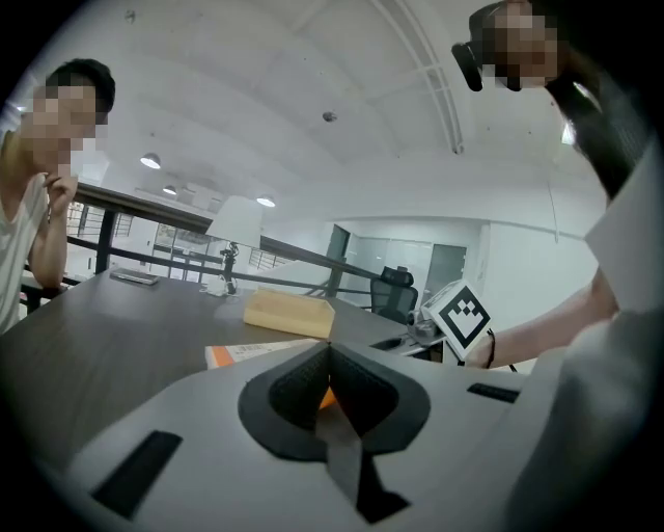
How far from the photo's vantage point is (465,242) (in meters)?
3.04

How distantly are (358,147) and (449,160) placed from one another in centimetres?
183.0

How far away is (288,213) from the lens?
4928 mm

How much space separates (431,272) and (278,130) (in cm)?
484.8

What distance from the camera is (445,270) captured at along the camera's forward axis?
10.907 feet

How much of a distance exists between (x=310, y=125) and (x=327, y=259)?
304.5 centimetres

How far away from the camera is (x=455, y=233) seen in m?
3.21

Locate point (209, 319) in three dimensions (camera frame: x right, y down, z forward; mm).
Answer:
(-284, 126, 306)

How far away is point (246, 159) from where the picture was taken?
138.01 inches

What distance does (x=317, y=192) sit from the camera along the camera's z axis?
4078mm

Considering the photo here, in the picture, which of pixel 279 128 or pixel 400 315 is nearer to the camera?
pixel 400 315

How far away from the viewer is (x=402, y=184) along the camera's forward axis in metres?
2.53

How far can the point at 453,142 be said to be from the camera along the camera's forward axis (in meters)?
1.72

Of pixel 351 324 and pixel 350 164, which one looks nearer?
pixel 351 324

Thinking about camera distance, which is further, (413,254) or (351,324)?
(413,254)

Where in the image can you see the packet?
(250, 353)

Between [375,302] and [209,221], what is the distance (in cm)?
135.6

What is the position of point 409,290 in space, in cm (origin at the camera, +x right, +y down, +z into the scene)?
(76.9, 23.5, 141.6)
